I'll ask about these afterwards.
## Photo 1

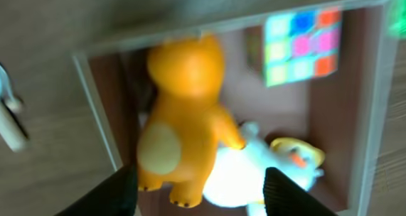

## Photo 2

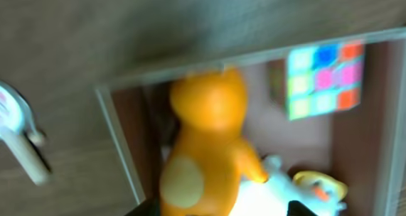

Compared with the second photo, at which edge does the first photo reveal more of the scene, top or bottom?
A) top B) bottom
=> B
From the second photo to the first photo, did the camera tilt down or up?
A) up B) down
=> B
